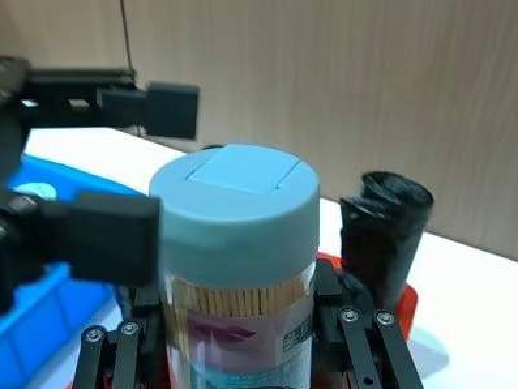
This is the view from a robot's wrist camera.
[INFO] the grey-blue lid at x=240, y=225 width (real): 0.04 m
